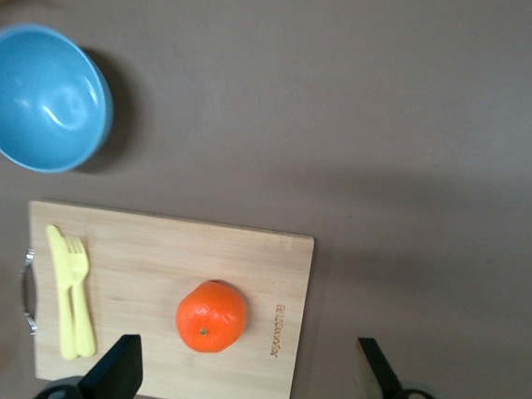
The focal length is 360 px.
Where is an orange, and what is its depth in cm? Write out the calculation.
Position in the image: (212, 314)
Edges: (183, 342), (240, 293)
Size in pixels = √((240 - 183)² + (342 - 293)²) = 75 px
Real size ≈ 7.9 cm
Depth = focal length · real size / size in pixels = 360 · 7.9 / 75 = 37.9 cm
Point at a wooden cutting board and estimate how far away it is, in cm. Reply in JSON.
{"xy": [157, 263], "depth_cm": 42.3}
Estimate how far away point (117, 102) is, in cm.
39.8
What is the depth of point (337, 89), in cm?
38.3
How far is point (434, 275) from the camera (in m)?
0.42
